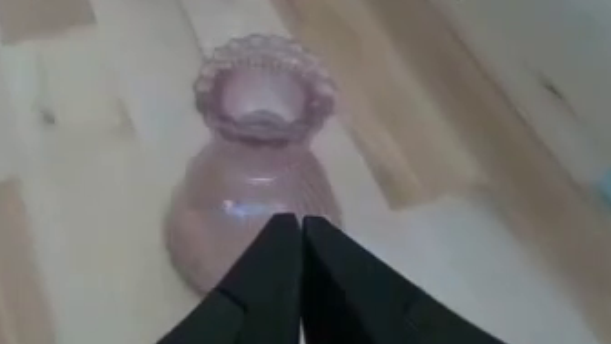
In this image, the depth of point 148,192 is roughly 24 cm.
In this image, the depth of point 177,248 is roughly 22 cm.
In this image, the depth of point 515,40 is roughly 30 cm.
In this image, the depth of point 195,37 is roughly 28 cm.
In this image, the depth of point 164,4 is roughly 29 cm.
